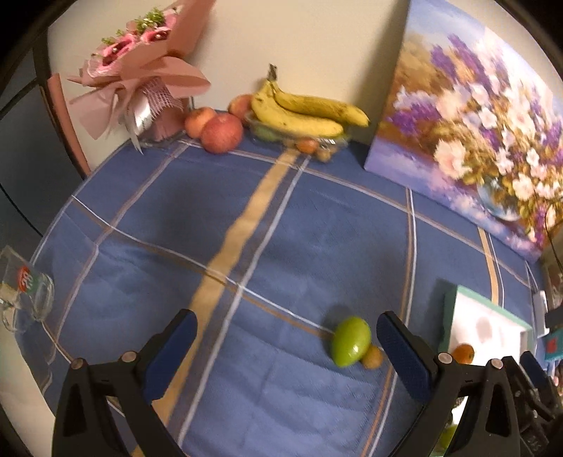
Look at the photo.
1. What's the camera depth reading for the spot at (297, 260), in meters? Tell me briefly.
Estimated at 0.250 m.
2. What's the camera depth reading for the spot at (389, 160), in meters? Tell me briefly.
Estimated at 0.323 m.
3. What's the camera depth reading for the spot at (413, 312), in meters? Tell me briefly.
Estimated at 0.225 m.
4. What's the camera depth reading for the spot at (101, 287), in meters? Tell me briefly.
Estimated at 0.203 m.
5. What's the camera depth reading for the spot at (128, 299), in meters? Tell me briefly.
Estimated at 0.203 m.
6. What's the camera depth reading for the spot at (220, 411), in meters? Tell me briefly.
Estimated at 0.159 m.
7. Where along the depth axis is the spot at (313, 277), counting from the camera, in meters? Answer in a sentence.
The spot at (313, 277) sits about 0.240 m away.
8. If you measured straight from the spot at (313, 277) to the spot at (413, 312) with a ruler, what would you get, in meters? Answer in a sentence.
I'd say 0.137 m.
